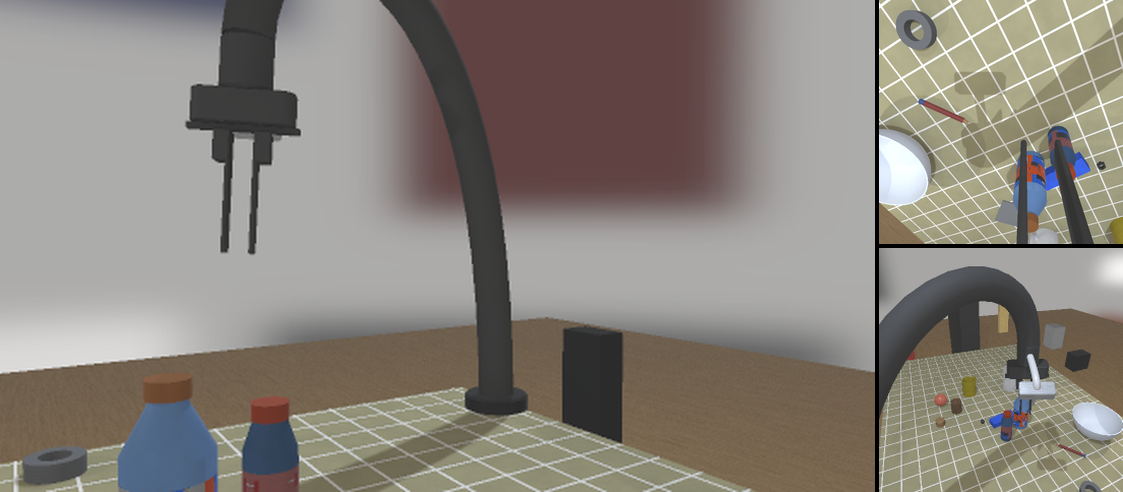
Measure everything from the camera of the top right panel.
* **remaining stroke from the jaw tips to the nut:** 227 mm
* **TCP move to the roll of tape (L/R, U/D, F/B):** left 206 mm, up 83 mm, forward 223 mm
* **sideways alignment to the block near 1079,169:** right 103 mm
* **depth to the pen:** 386 mm
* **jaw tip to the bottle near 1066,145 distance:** 197 mm
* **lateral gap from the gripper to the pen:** left 174 mm
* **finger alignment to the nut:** right 157 mm, down 188 mm
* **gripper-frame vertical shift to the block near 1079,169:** down 179 mm
